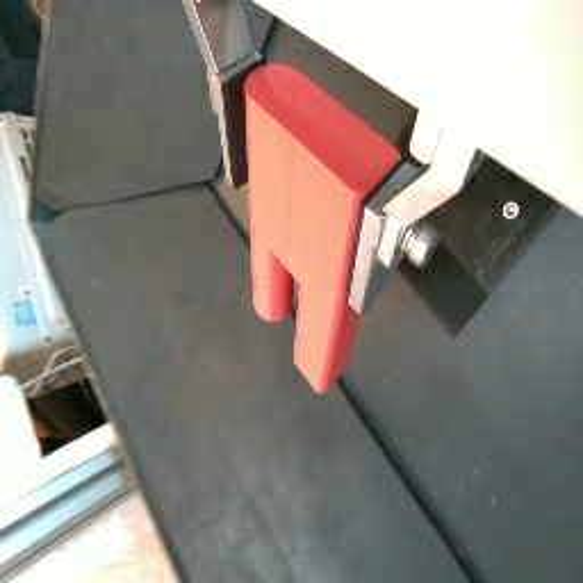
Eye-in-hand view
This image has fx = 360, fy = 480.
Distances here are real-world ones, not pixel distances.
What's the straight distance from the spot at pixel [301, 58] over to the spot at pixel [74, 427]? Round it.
About 1.09 m
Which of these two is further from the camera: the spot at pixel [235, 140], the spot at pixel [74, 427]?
The spot at pixel [74, 427]
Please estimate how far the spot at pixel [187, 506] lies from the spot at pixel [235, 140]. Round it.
About 0.30 m
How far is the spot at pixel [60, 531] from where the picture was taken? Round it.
About 0.36 m
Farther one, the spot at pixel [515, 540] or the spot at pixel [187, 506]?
The spot at pixel [187, 506]
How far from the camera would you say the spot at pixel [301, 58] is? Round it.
About 0.36 m
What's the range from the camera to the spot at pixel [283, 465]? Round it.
About 0.35 m
